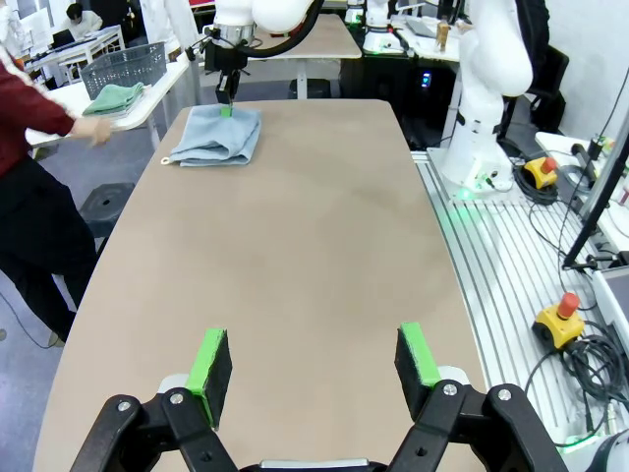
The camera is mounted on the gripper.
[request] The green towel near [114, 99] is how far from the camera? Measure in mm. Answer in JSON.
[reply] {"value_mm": 950}
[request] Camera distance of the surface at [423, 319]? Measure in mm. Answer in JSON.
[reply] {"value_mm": 475}
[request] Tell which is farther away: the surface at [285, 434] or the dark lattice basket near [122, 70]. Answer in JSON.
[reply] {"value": "dark lattice basket near [122, 70]"}
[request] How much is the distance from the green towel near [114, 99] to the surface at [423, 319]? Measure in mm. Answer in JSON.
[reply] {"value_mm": 1074}
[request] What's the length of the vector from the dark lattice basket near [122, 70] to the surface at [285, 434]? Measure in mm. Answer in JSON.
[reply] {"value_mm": 1253}
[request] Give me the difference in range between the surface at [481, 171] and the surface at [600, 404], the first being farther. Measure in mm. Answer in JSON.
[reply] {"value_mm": 383}
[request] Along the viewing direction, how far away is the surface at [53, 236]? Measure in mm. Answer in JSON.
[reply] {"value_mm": 807}
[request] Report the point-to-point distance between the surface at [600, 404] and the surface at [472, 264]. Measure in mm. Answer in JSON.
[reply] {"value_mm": 415}
